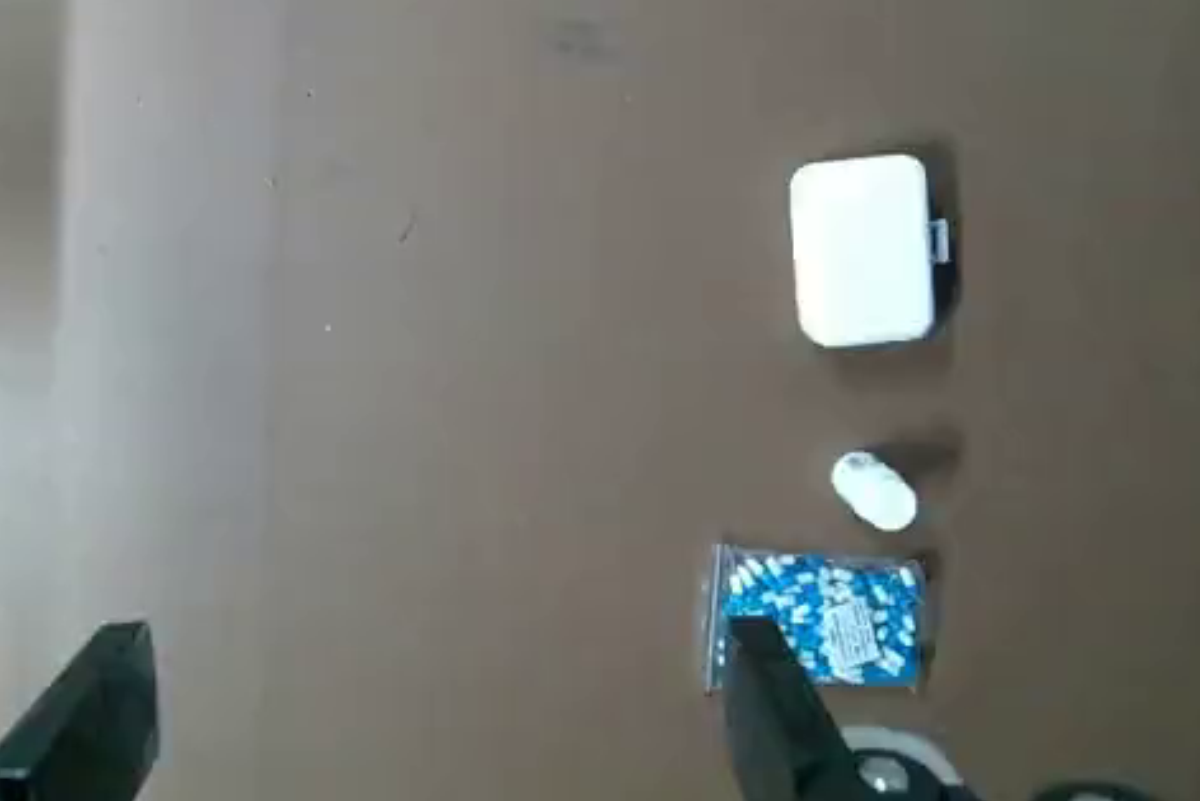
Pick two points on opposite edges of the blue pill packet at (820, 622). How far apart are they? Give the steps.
True size ≈ 13.6 cm
Endpoints: (711, 617), (924, 627)
Apparent size = √((924 - 711)² + (627 - 617)²) = 213 px
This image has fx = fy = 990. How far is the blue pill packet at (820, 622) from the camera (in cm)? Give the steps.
Depth = focal length · true size / apparent size = 990 · 13.6 / 213 = 63.2 cm
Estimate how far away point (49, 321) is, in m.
0.608
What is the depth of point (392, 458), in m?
0.618
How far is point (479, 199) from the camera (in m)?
0.599
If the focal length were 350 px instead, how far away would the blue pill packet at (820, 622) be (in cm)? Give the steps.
Depth = focal length · true size / apparent size = 350 · 13.6 / 213 = 22.3 cm
